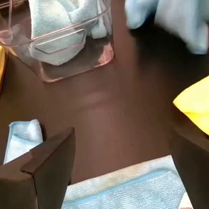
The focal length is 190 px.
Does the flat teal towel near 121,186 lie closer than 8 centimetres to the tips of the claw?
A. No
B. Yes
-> A. No
